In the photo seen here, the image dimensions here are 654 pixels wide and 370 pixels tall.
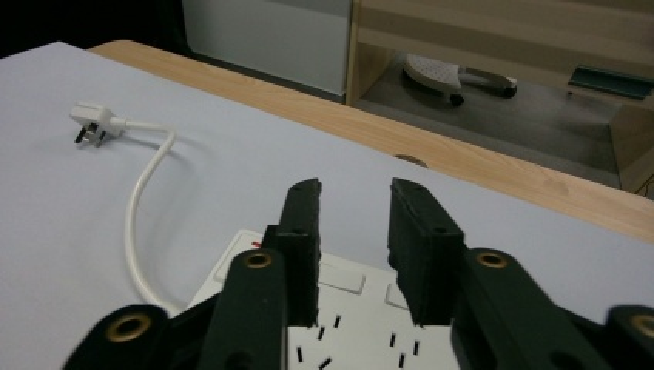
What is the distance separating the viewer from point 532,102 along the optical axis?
1715mm

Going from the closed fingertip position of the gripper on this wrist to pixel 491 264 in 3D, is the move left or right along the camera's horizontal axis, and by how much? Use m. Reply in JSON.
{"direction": "right", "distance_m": 0.025}

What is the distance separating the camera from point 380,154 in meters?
0.34

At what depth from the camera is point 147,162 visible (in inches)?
12.28

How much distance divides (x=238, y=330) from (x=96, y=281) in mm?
223

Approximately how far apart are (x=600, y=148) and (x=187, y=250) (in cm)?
177.3

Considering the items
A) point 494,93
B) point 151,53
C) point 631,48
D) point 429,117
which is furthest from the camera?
point 494,93

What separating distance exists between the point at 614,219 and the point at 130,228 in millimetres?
414

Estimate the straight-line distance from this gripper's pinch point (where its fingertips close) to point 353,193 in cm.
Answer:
18.5

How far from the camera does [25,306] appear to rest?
0.21 meters

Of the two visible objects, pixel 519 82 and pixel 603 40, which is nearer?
pixel 603 40

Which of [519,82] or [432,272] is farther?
[519,82]

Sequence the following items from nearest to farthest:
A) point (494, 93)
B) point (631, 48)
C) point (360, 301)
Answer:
point (360, 301)
point (631, 48)
point (494, 93)

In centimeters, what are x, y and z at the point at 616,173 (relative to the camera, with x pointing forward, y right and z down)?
(132.4, 115.3, -4.5)

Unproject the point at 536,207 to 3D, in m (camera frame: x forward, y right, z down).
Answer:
(0.295, 0.185, 0.020)

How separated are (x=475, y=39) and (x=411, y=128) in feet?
3.20

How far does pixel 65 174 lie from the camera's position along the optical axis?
11.61 inches

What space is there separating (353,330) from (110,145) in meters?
0.29

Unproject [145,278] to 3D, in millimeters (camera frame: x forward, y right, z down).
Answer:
(225, -122, 63)

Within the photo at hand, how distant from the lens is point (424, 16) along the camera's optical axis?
3.938 feet

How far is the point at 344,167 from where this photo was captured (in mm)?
322

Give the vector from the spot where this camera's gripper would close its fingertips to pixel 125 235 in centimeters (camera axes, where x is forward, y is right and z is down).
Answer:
(10.8, -14.1, 2.7)

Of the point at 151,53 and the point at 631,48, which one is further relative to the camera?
the point at 631,48

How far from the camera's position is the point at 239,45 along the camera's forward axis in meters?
1.51

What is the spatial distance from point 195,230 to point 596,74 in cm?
133.8

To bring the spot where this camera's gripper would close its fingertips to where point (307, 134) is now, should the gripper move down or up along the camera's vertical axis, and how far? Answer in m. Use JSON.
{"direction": "up", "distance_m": 0.060}

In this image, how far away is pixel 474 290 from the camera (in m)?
0.06
